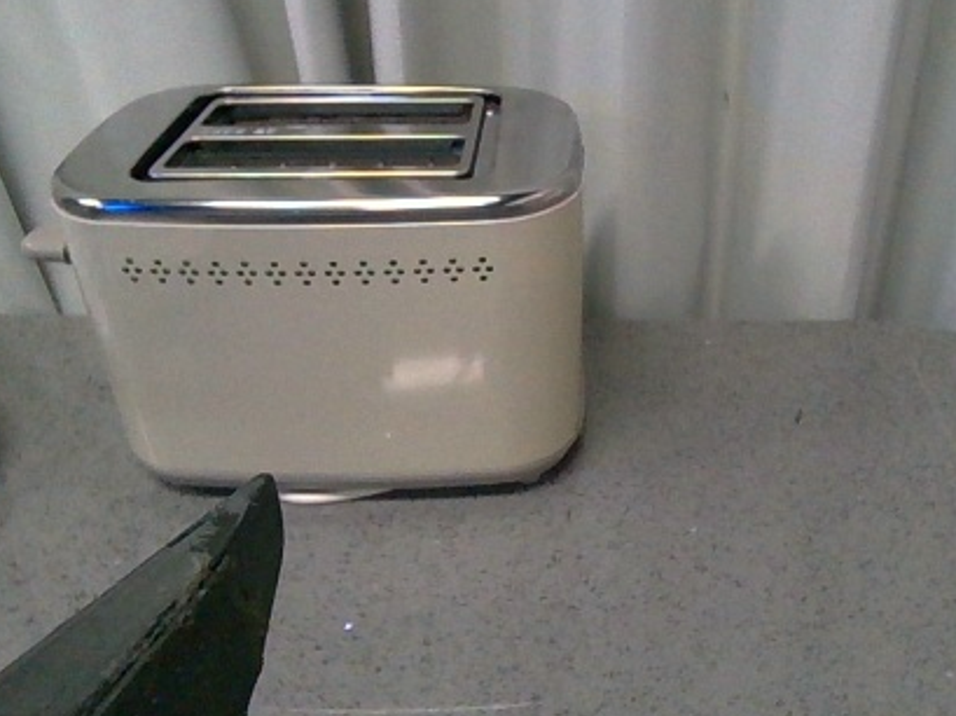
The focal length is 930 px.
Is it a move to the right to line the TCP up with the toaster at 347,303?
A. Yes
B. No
B
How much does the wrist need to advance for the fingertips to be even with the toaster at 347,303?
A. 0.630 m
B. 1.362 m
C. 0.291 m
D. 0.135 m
C
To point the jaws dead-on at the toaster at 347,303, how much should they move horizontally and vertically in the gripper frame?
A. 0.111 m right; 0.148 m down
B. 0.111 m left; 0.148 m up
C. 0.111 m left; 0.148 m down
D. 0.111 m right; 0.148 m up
C
